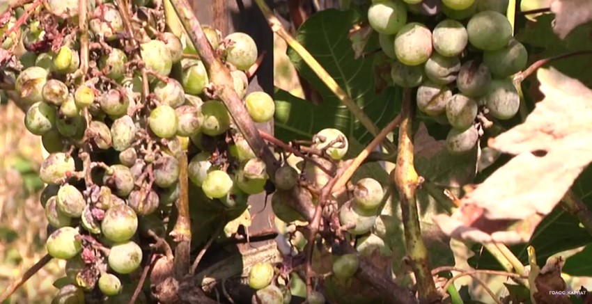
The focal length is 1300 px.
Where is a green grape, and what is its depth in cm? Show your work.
Position in the image: (489, 30)
Edge pixels: (466, 28), (511, 33)
Size in the image = √((511 - 466)² + (33 - 28)²) = 45 px
Physical size ≈ 1.7 cm
Distance from the camera = focal length × physical size / size in the image = 1300 × 1.7 / 45 = 49.1 cm
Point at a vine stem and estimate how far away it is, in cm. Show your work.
Position in the image: (409, 203)
Edge pixels: (403, 90), (424, 301)
Size in the image = √((424 - 403)² + (301 - 90)²) = 212 px
Physical size ≈ 8.4 cm
Distance from the camera = focal length × physical size / size in the image = 1300 × 8.4 / 212 = 51.5 cm
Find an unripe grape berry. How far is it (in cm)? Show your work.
Position in the image: (414, 44)
Edge pixels: (409, 65), (417, 22)
Size in the image = √((417 - 409)² + (65 - 22)²) = 44 px
Physical size ≈ 1.7 cm
Distance from the camera = focal length × physical size / size in the image = 1300 × 1.7 / 44 = 50.2 cm
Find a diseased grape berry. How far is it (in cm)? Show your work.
Position in the image: (119, 223)
Edge pixels: (111, 250), (129, 206)
Size in the image = √((129 - 111)² + (250 - 206)²) = 48 px
Physical size ≈ 1.8 cm
Distance from the camera = focal length × physical size / size in the image = 1300 × 1.8 / 48 = 48.8 cm
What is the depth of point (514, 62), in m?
0.50
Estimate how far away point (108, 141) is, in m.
0.50
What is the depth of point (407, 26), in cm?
50.1
